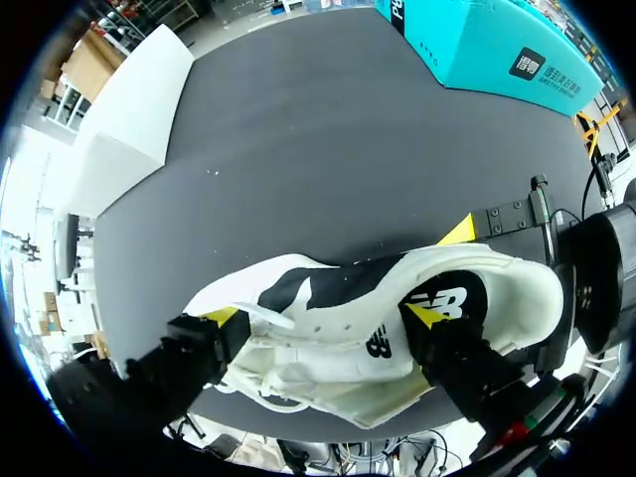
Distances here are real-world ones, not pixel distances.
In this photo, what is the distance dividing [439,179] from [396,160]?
0.047 metres

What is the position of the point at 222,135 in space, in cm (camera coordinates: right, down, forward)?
(-13.2, -12.2, 22.3)

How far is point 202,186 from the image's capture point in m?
0.218

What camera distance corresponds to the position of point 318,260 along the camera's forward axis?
18.4 centimetres

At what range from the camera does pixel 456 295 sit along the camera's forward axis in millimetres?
123

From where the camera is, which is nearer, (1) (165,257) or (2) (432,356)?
(2) (432,356)

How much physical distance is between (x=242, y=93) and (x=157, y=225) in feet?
0.725

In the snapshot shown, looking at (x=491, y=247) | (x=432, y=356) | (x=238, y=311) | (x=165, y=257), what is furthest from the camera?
(x=165, y=257)

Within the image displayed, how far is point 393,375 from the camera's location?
0.291 ft

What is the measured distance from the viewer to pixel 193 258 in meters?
0.209

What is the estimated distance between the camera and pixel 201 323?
69mm

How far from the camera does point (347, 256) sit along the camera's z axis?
0.593 feet

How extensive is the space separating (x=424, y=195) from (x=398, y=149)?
0.052 metres

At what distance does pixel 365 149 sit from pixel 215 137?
0.623ft

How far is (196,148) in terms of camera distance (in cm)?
22.9

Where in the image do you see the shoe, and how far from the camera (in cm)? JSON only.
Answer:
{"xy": [338, 338], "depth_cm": 8.9}

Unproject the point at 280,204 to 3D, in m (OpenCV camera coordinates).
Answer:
(-0.043, -0.026, 0.197)

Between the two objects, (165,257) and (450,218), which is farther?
(165,257)

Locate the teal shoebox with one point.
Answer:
(497, 50)
